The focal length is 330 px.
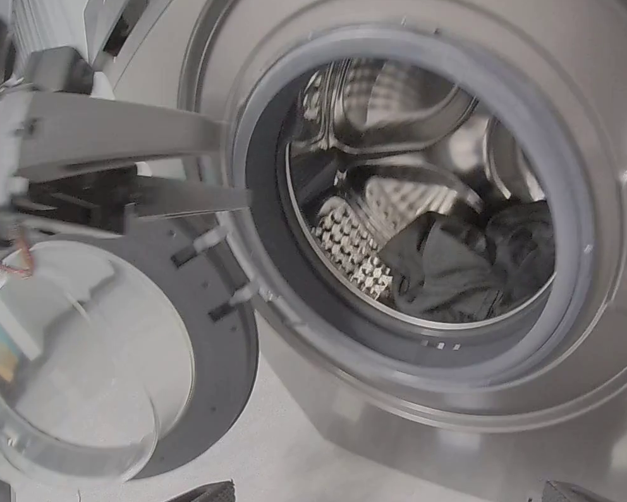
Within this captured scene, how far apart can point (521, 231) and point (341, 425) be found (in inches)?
16.91

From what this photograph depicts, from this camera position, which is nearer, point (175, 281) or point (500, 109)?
point (500, 109)

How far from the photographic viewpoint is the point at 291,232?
0.39m

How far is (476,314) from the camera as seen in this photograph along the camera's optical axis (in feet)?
1.12

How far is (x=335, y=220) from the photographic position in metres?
0.61

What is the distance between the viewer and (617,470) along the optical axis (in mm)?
190

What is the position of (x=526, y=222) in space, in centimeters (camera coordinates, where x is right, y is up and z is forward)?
(27.9, 4.8, 38.5)

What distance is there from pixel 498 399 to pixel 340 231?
40.8 cm

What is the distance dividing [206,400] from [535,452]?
414mm

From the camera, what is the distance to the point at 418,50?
16.7 centimetres

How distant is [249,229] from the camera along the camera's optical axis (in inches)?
14.29

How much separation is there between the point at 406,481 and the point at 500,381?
375 mm

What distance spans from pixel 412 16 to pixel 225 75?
164mm

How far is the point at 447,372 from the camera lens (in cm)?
29.3

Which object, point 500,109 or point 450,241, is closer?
point 500,109

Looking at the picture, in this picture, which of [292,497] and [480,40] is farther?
[292,497]

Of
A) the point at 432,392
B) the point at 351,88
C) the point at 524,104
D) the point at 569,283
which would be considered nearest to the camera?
the point at 524,104

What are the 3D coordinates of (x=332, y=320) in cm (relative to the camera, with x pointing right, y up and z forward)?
(2.1, -8.2, 38.7)

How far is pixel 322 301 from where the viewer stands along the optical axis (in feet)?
1.31

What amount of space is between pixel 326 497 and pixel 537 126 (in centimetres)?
66.2

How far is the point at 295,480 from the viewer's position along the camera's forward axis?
583mm

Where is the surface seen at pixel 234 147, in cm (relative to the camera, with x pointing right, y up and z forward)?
(-7.4, 9.5, 30.7)

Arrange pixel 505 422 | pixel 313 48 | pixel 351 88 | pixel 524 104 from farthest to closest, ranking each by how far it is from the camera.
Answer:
pixel 351 88 → pixel 505 422 → pixel 313 48 → pixel 524 104
